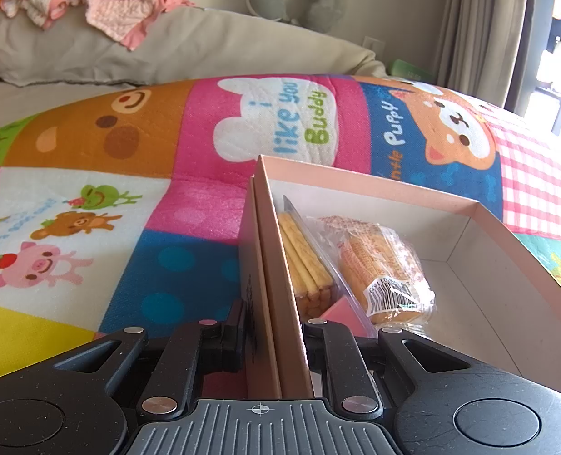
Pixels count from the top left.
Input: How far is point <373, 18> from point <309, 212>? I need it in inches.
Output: About 43.9 in, straight-line.
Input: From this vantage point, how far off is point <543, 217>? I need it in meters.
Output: Close to 0.388 m.
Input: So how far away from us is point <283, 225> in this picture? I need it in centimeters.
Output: It's roughly 20.3 cm from the lens.
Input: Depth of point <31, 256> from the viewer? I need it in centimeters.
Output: About 17.9 cm.
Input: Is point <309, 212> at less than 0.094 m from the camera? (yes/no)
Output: no
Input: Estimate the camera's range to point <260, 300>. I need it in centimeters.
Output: About 12.0 cm.
